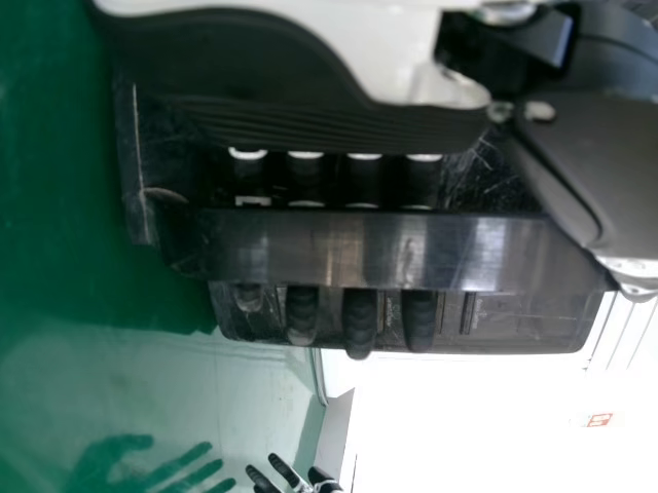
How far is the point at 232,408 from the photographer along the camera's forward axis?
310 millimetres

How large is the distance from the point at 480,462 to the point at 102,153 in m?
1.16

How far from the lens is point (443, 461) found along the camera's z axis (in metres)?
0.98

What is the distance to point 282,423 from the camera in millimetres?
447

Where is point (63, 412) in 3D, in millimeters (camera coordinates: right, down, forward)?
(-113, 73, 132)

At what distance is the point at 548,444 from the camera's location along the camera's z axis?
0.91m

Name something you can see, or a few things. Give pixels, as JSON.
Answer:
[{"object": "handle", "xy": [360, 250]}]

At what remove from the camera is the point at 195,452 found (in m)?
0.24

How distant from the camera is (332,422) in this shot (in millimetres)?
697

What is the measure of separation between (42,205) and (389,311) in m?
0.19

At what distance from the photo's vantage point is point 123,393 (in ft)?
0.57

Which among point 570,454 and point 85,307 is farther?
point 570,454

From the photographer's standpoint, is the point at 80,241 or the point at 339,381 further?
the point at 339,381

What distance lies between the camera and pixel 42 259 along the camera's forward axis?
0.13 metres

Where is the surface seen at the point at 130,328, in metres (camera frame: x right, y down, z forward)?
(-0.105, 0.047, 0.183)

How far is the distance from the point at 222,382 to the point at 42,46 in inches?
10.03

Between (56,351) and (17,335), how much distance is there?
0.84 inches

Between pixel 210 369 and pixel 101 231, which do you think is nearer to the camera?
pixel 101 231
